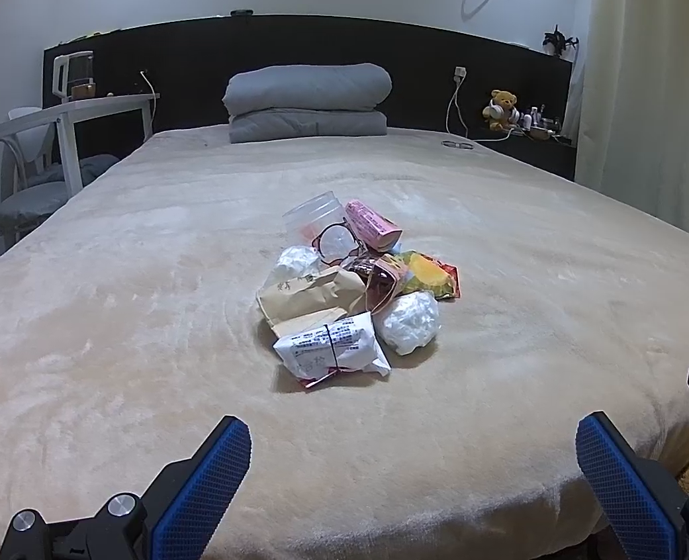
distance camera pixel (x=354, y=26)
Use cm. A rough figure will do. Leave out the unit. 183
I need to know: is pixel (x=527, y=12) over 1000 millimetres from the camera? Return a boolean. true
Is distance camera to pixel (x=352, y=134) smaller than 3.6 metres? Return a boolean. true
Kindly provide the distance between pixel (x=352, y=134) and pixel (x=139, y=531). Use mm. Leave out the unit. 1676
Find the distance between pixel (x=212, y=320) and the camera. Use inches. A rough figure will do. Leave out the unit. 14
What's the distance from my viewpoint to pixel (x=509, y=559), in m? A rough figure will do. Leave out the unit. 0.26
